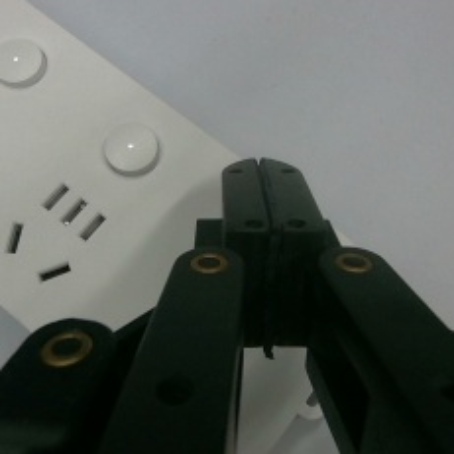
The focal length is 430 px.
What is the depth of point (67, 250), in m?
0.108
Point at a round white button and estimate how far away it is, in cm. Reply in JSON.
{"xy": [130, 148], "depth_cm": 11.4}
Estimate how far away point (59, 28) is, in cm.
12.5
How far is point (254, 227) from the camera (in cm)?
8.3
